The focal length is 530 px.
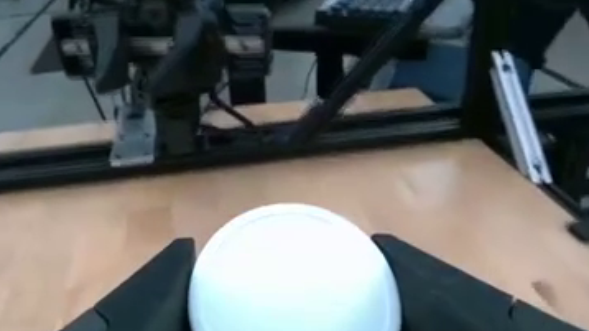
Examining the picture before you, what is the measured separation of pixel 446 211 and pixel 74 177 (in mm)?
396

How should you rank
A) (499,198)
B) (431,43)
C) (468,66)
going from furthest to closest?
(431,43) > (468,66) > (499,198)

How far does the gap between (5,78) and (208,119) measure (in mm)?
3071

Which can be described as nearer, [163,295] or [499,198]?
[163,295]

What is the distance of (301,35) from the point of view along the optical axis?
2.957 feet

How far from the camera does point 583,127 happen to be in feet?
2.258

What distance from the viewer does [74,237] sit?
493 mm

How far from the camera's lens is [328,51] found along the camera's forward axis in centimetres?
88.7

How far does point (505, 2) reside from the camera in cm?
59.1

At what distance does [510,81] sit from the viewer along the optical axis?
0.617 metres

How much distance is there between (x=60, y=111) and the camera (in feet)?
8.946

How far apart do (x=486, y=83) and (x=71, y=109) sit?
8.367ft

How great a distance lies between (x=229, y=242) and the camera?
0.308 ft

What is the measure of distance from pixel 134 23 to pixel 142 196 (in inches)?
8.05

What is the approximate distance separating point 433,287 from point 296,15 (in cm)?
91.5

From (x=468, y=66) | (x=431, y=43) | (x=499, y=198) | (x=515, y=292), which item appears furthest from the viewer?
(x=431, y=43)

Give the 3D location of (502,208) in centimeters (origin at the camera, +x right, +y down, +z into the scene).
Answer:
(19.6, 4.1, 53.7)

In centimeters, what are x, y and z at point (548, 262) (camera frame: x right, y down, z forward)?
(20.7, 8.0, 46.6)

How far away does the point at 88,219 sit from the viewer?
0.520 m

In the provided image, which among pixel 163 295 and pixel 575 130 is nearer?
pixel 163 295

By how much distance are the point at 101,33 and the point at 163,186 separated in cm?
21.6

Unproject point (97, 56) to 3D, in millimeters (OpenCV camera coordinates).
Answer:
(-156, -86, 404)

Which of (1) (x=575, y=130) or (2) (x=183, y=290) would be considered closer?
(2) (x=183, y=290)
